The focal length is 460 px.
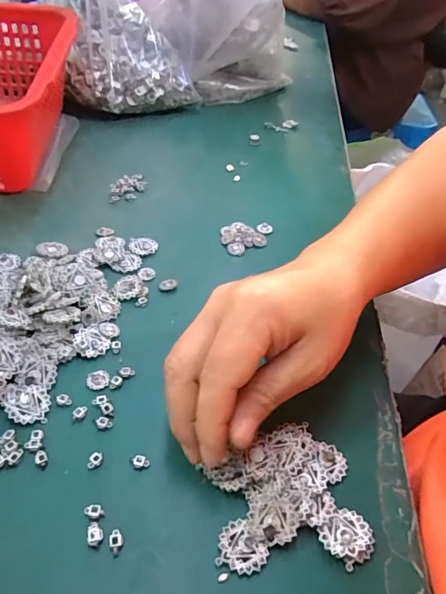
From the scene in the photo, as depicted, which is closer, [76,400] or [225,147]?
[76,400]

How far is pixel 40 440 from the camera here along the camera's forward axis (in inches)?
9.69

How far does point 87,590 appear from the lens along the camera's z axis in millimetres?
199

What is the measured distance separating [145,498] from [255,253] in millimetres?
218

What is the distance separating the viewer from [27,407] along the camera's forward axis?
0.257 meters

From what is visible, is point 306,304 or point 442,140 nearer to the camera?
point 306,304

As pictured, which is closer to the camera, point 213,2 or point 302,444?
point 302,444

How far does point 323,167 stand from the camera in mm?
491

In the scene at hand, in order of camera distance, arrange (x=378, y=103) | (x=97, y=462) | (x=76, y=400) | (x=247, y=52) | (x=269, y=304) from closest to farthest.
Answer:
(x=269, y=304), (x=97, y=462), (x=76, y=400), (x=247, y=52), (x=378, y=103)

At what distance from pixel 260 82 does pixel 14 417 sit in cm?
52.5

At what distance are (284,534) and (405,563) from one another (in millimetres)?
61

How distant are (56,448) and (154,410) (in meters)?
0.058

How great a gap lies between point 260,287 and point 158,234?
0.627 feet

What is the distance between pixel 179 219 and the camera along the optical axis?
40.8 cm

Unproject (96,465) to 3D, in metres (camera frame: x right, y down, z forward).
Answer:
(-0.067, 0.089, 0.239)

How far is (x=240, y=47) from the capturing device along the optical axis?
1.808ft

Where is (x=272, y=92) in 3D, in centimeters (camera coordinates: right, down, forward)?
(6.6, -28.0, 62.9)

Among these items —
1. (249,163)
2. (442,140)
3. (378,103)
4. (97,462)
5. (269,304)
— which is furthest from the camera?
(378,103)

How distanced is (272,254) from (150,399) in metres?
0.170

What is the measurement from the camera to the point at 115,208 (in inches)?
16.30

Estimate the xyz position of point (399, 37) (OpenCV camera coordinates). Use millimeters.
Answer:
(365, -541, 967)

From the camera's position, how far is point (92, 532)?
21.4 cm

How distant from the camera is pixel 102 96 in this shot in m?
0.525
